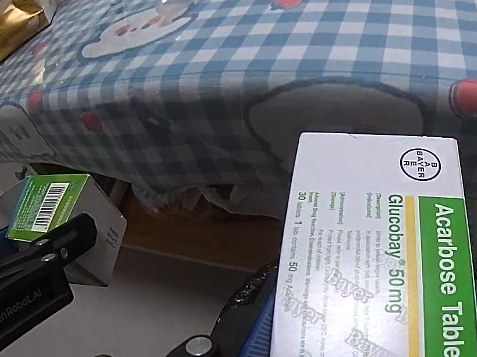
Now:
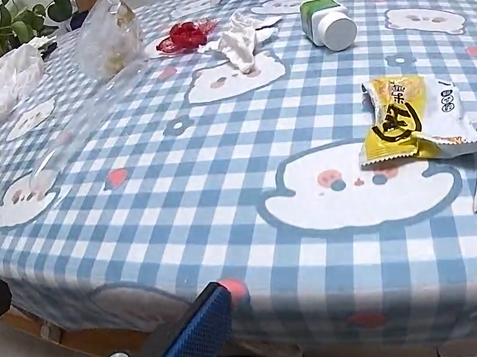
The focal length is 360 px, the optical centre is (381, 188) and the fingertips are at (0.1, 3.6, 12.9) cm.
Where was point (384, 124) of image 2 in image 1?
out of view
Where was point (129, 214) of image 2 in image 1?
[319, 25]
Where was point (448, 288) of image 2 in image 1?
out of view
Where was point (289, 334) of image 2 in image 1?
out of view
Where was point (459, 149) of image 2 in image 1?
out of view
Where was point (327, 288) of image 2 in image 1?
out of view
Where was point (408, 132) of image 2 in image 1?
out of view
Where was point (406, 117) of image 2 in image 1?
out of view
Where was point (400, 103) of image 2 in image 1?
out of view
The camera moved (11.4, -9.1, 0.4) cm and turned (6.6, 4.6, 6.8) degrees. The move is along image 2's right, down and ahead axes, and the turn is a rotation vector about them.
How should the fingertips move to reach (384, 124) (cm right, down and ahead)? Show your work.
Match in image 1: out of view, so can't triangulate
Estimated depth ≈ 23.9 cm
Right of the camera ≈ 0.2 cm
Down from the camera ≈ -4.4 cm
Offset = (right, down, depth) - fingertips = (0.2, -4.4, 23.9) - (0.1, 3.6, 12.9) = (0.1, -8.0, 11.0) cm
Between the fingers? no
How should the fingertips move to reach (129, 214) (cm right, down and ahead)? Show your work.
Match in image 1: (319, 25)
Lens distortion: too large to triangulate
Estimated depth ≈ 21.1 cm
Right of the camera ≈ -18.0 cm
Down from the camera ≈ 1.8 cm
Offset = (right, down, depth) - fingertips = (-18.0, 1.8, 21.1) - (0.1, 3.6, 12.9) = (-18.1, -1.8, 8.2) cm
Between the fingers? no
